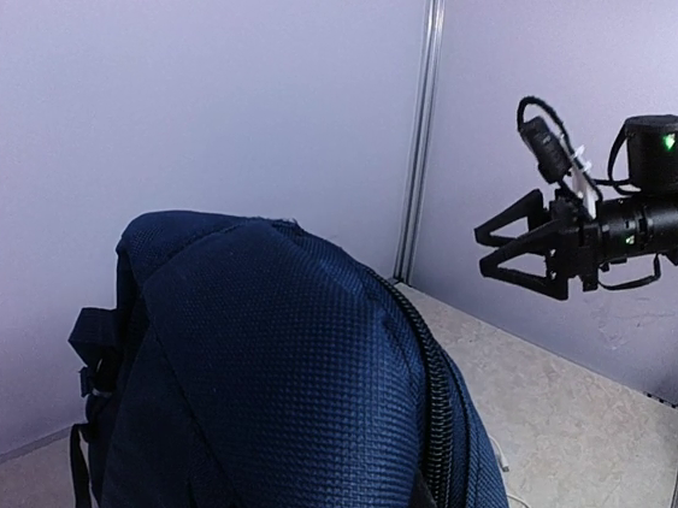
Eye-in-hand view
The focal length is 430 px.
The range from the camera to the spot at column 177, row 232 is 4.3 inches.
Looking through the camera, the spot at column 383, row 265 is about 39.5 inches away.
The range from the camera to the spot at column 249, row 414 is 2.4 inches.
The distance between the lens and the spot at column 661, row 154 is 10.8 inches.
